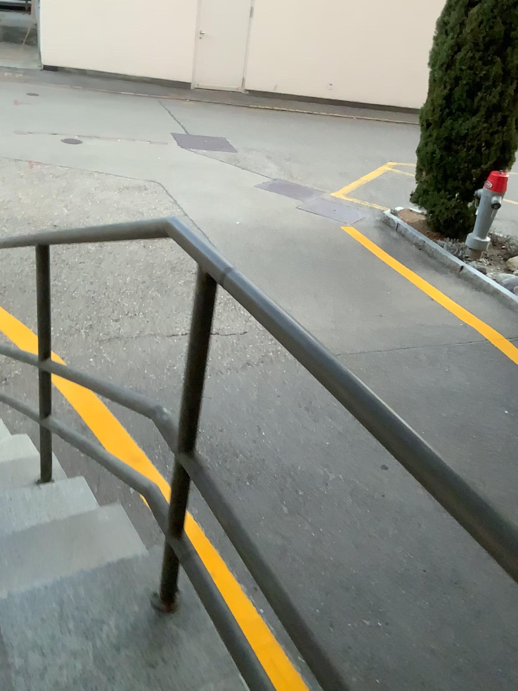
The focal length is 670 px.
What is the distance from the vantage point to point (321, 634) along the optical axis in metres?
2.63

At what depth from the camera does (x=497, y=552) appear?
69 centimetres

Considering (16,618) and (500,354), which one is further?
(500,354)

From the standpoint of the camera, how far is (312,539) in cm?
312

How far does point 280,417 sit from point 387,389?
2.69ft

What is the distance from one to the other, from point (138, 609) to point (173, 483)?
0.39 m

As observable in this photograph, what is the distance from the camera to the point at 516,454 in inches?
151

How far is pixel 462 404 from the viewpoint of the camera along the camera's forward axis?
4.25 m

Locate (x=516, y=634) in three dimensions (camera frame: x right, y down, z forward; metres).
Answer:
(1.07, 1.20, 2.82)

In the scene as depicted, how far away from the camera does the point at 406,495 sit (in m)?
3.46

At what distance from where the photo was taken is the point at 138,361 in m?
4.18

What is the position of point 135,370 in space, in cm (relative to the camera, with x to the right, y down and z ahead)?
(-75, 15, 410)

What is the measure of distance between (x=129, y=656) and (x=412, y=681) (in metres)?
1.48

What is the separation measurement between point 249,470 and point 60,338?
1726mm

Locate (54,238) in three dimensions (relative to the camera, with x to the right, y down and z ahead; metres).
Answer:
(-0.54, -0.28, 1.76)

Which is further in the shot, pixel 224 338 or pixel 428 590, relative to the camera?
pixel 224 338

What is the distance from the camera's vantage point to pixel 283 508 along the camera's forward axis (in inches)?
129

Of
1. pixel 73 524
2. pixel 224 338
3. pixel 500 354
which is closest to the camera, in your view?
pixel 73 524

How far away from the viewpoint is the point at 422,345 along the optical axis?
482cm

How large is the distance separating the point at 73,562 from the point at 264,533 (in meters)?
1.34

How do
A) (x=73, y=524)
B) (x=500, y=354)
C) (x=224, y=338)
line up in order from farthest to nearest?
(x=500, y=354)
(x=224, y=338)
(x=73, y=524)

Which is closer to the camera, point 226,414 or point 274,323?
point 274,323

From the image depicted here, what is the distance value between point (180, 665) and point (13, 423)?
7.31 feet
